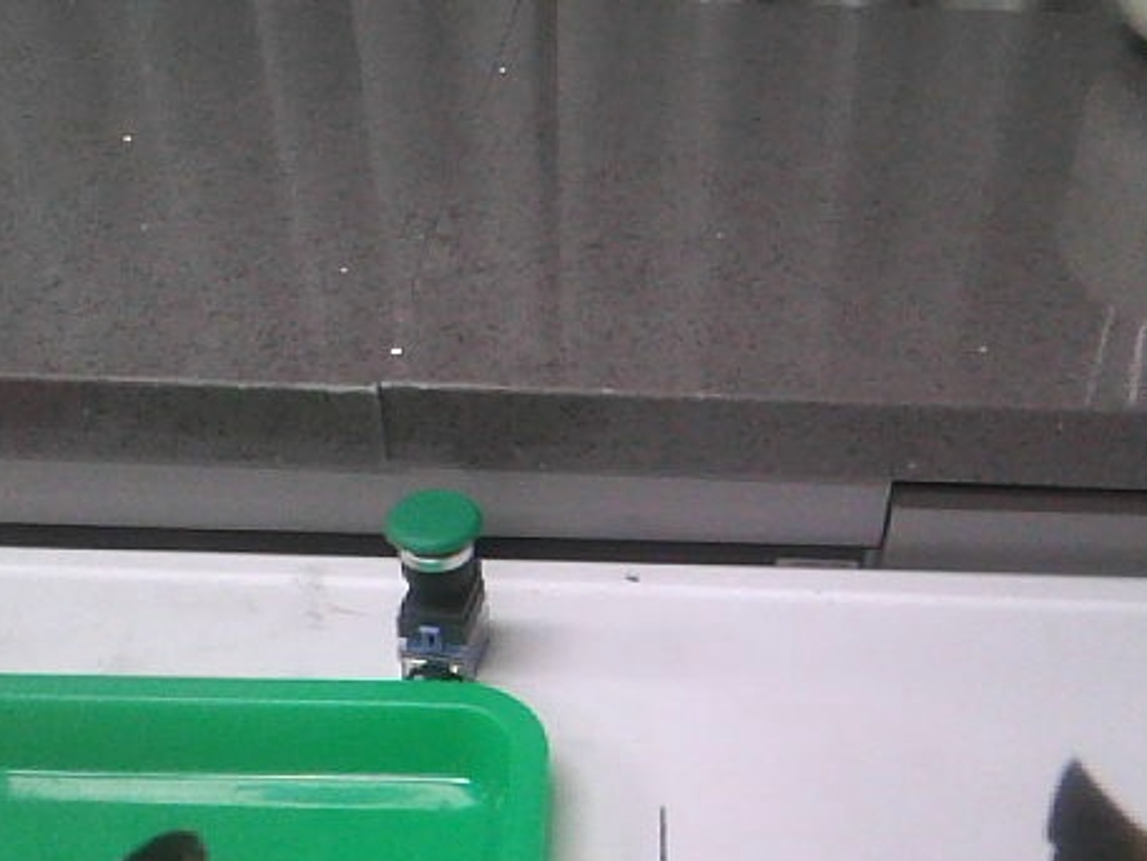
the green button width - 0.036 metres
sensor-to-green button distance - 0.481 metres
